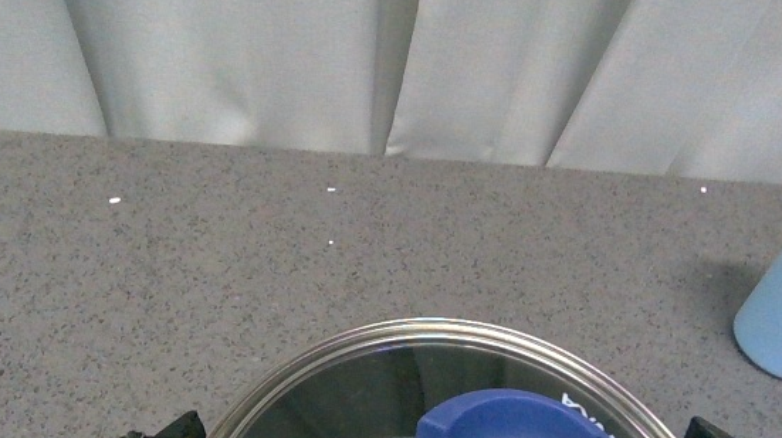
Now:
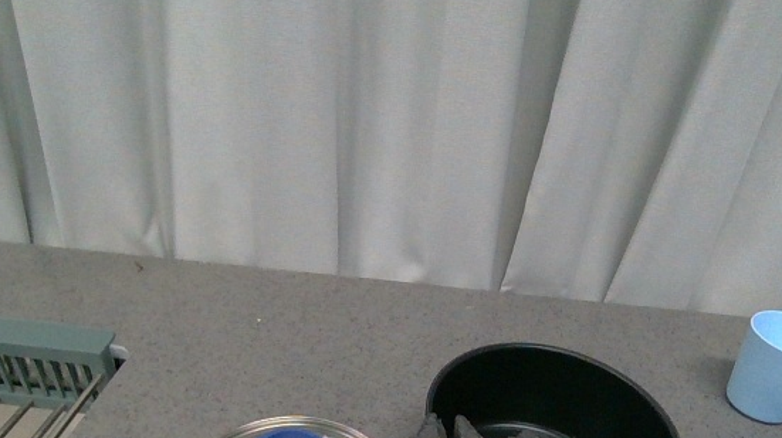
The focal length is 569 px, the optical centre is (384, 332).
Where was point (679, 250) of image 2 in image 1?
[676, 80]
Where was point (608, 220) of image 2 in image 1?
[565, 25]
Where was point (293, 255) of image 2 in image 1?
[9, 102]
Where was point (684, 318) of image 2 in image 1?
[665, 190]
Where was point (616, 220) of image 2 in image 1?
[580, 25]
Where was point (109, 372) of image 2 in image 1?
out of view
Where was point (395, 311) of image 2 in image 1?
[200, 205]
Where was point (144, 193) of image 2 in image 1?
out of view
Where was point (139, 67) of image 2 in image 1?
out of view
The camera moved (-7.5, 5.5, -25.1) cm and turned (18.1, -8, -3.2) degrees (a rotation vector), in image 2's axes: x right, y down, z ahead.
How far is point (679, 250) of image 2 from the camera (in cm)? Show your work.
In image 1: (676, 80)
Lens distortion: small
Corrected for the turn = (676, 80) rotated by (-18.1, 8, 3.2) degrees = (764, 281)
Shift in x = 764 - 679 = 85 px
Pixels from centre = 764 - 384 = 380 px
Depth = (focal length × move right - pixels from centre × move ahead) / shift = (569 × (-7.5) - 380 × (-25.1)) / 85 = (-4267.5 - (-9538)) / 85 = 5270.5 / 85 = 62.0 cm
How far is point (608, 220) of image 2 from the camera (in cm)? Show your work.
In image 1: (565, 25)
Lens distortion: small
Corrected for the turn = (565, 25) rotated by (-18.1, 8, 3.2) degrees = (644, 231)
Shift in x = 644 - 608 = 36 px
Pixels from centre = 644 - 384 = 260 px
Depth = (focal length × move right - pixels from centre × move ahead) / shift = (569 × (-7.5) - 260 × (-25.1)) / 36 = (-4267.5 - (-6526)) / 36 = 2258.5 / 36 = 62.7 cm
